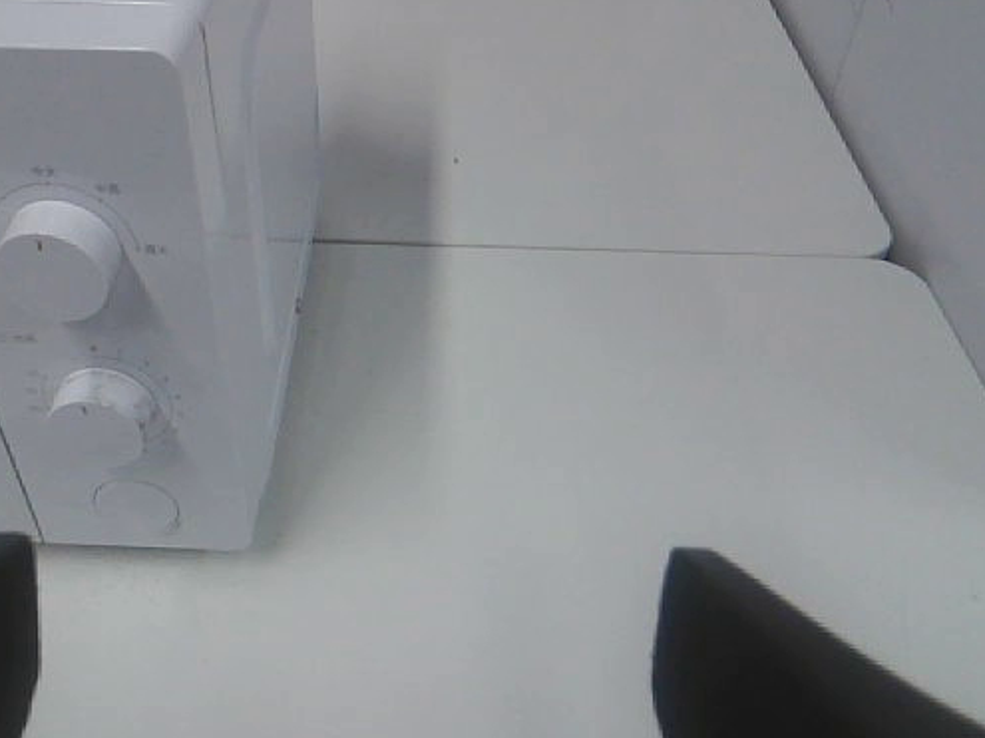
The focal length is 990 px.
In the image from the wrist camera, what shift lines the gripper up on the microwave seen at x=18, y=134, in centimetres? left: 9.6 cm, then up: 2.7 cm
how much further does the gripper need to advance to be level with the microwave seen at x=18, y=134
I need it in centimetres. 20.1 cm
